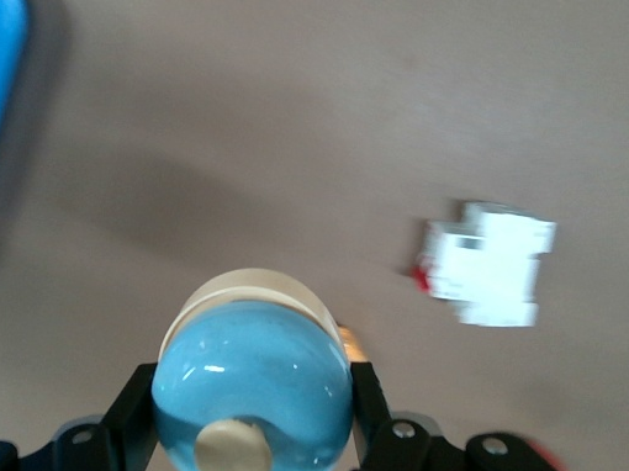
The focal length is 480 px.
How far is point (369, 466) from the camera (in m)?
0.095
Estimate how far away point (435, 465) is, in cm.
10.6
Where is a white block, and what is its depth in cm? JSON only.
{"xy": [489, 268], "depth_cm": 30.7}
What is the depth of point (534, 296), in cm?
34.6
